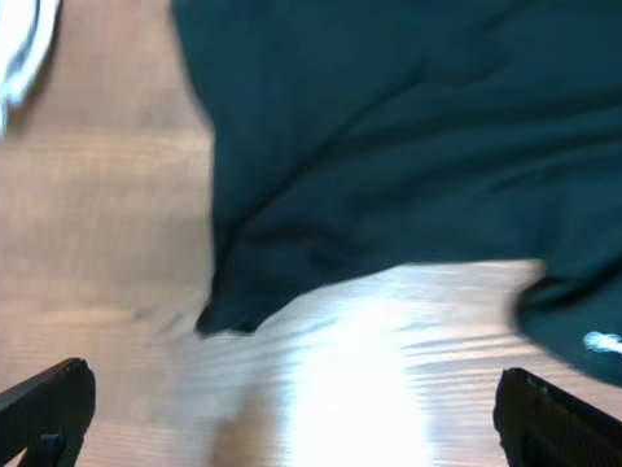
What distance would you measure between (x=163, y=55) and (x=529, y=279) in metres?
0.37

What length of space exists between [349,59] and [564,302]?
0.894ft

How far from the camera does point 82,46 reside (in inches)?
13.65

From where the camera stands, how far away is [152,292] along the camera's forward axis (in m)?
0.39

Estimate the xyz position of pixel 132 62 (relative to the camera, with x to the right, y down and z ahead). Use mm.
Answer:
(-150, -144, 348)

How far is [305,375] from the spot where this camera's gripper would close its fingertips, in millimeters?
319

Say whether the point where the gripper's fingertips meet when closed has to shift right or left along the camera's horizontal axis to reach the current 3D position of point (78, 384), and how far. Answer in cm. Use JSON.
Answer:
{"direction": "left", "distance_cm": 4.6}

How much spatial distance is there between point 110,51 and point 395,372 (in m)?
0.38

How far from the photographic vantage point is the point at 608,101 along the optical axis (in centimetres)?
34.2

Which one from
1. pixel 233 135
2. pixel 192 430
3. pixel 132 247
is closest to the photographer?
pixel 233 135

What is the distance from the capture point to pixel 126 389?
40.4 centimetres

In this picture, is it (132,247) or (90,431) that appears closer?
(132,247)

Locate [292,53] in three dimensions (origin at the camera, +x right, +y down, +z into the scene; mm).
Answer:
(-15, -144, 337)

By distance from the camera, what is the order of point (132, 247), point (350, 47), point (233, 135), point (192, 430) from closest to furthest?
point (350, 47) → point (233, 135) → point (132, 247) → point (192, 430)

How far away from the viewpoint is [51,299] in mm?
389

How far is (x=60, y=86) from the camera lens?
0.35 metres

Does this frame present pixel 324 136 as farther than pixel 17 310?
No

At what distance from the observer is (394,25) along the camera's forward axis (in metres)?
0.33

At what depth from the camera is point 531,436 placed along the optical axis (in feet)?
0.27

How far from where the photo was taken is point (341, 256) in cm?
35.4

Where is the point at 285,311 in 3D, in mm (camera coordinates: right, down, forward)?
(-23, 72, 386)

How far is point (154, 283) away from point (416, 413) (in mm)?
275

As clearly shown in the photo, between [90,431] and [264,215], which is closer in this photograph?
[264,215]

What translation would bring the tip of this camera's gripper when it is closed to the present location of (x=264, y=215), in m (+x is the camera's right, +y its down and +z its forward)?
(-0.035, -0.049, 0.260)

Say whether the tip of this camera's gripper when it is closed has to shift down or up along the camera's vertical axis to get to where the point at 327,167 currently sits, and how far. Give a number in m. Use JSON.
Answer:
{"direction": "up", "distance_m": 0.088}

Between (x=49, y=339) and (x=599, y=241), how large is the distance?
0.50 meters

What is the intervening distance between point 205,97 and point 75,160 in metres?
0.13
